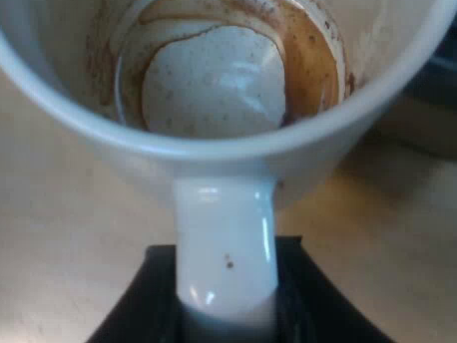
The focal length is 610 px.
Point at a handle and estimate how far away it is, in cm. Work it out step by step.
Location: (227, 256)
Opposite edges: (176, 277), (276, 275)
Size in the image = √((276 − 176)² + (277 − 275)²) = 100 px
Actual size ≈ 1.5 cm
Depth = focal length × actual size / size in the image = 610 × 1.5 / 100 = 9.2 cm
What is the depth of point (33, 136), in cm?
31.3
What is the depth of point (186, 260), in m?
0.093
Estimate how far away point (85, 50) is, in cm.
14.6
